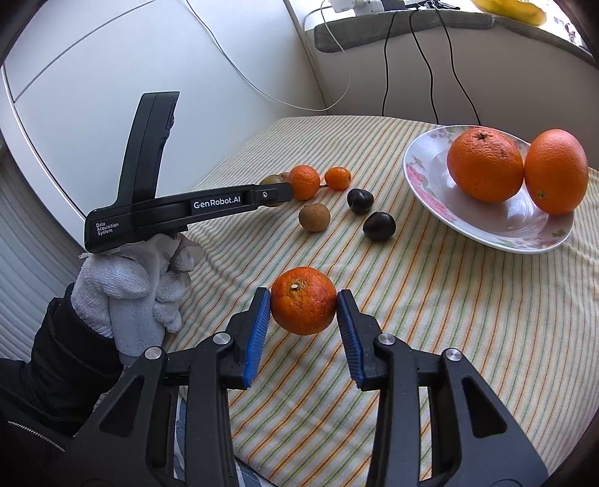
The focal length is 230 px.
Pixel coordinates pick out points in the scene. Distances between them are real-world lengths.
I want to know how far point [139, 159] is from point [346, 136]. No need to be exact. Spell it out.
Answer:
twenty-eight centimetres
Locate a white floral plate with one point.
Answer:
[427, 187]
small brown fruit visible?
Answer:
yes
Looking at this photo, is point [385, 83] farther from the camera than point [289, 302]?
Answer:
yes
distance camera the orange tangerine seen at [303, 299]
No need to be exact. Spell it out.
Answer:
eleven centimetres
